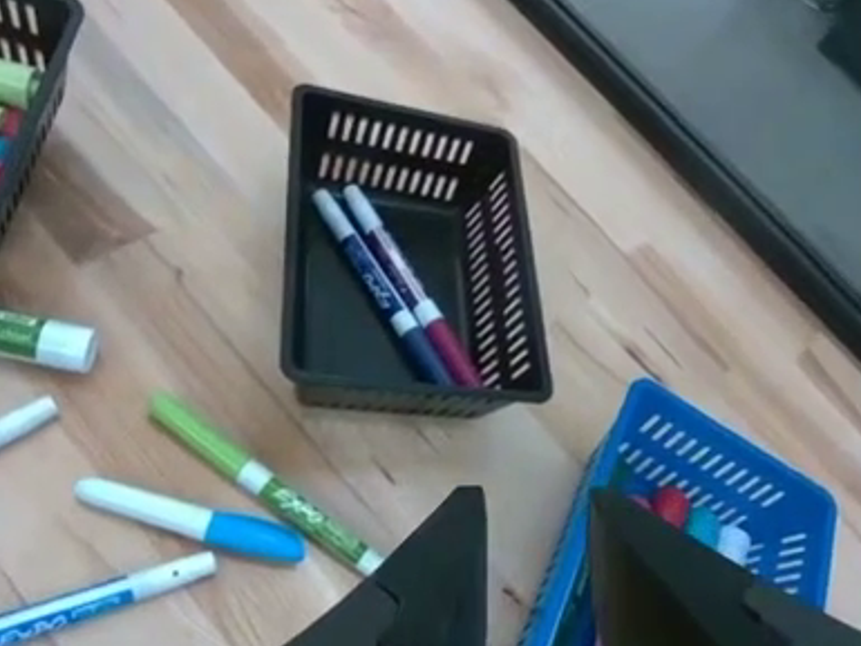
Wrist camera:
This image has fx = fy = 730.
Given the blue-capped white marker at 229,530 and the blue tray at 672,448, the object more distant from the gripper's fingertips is the blue tray.
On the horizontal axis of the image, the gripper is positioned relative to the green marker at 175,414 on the right.
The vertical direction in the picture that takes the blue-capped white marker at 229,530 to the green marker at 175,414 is up.
